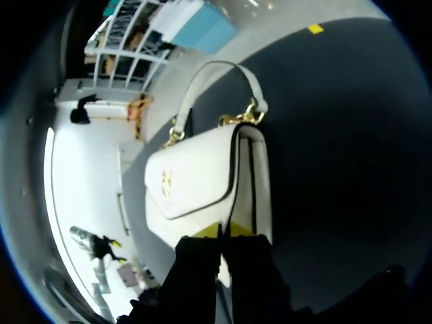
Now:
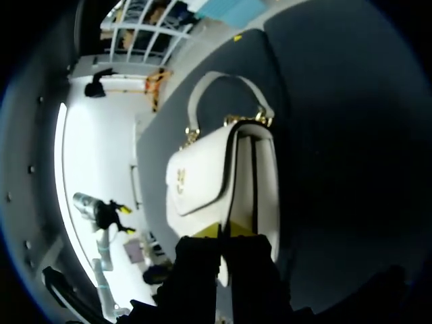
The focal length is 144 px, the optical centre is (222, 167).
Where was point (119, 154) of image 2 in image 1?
[105, 182]
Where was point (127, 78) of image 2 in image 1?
[110, 105]
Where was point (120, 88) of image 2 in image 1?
[104, 114]
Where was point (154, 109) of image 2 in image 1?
[136, 136]
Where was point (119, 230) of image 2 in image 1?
[112, 259]
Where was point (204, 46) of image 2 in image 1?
[180, 73]
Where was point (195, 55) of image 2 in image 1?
[172, 82]
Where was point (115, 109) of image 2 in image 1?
[100, 137]
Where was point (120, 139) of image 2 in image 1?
[106, 167]
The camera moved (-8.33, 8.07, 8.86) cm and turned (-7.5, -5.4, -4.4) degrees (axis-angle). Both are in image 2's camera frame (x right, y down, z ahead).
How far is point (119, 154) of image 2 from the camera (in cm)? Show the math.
In image 1: (105, 182)
Lens distortion: too large to triangulate
Depth ≈ 224.9 cm
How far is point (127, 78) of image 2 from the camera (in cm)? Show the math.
In image 1: (110, 105)
Lens distortion: too large to triangulate
Depth ≈ 214.8 cm
